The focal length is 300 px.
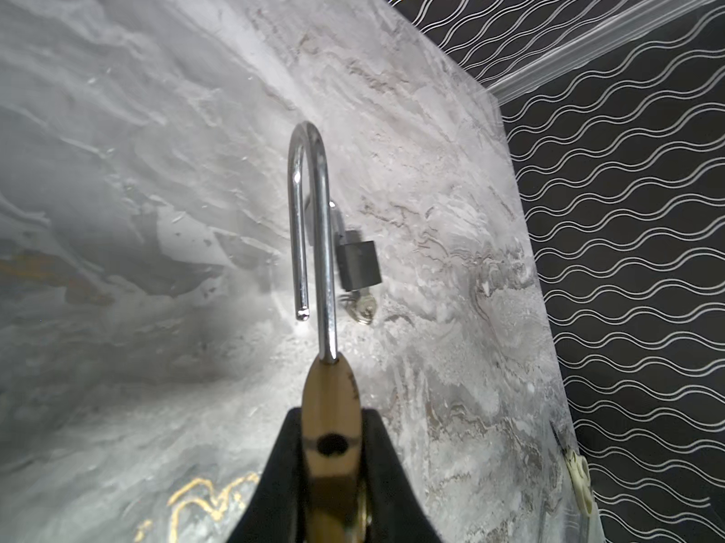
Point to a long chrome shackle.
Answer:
[310,211]

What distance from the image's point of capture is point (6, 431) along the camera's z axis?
81mm

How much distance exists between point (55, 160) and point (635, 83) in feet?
2.553

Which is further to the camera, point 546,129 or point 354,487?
point 546,129

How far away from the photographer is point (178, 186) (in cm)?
12.5

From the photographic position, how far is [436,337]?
0.283 meters

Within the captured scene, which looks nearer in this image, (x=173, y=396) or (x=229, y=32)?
(x=173, y=396)

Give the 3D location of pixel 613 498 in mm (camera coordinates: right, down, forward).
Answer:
(475, 403, 651)

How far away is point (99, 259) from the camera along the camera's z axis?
0.333 feet

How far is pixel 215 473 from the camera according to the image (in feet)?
0.407

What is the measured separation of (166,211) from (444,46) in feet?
1.712

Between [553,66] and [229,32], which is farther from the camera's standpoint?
[553,66]

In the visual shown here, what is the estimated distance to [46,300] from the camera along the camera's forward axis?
0.295ft

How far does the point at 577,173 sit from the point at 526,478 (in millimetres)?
511

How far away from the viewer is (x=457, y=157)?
1.311 feet

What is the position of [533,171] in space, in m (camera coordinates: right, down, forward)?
(0.353, -0.197, 0.658)

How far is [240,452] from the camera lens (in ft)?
0.437

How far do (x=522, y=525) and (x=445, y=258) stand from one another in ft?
0.948
